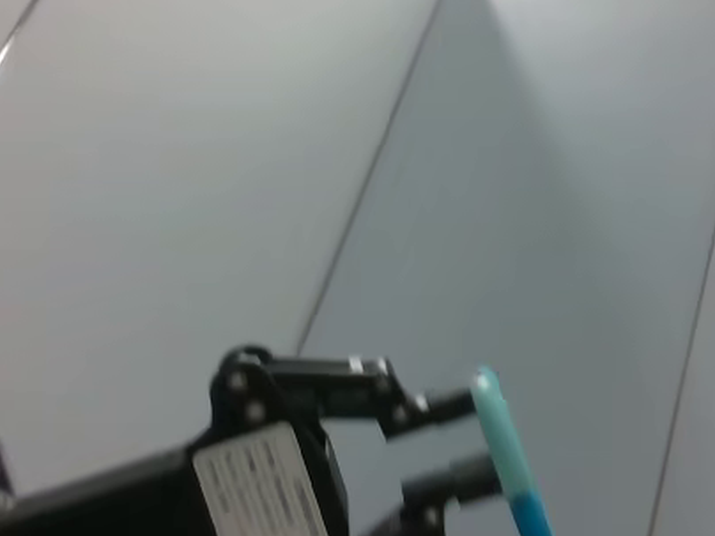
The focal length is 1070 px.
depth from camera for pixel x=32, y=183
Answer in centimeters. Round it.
88 cm

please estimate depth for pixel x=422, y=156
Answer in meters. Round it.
1.07 m

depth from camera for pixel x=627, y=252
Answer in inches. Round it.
32 in

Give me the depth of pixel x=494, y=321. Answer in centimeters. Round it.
87 cm

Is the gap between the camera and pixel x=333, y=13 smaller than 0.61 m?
No

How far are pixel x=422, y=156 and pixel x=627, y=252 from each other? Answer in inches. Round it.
12 in

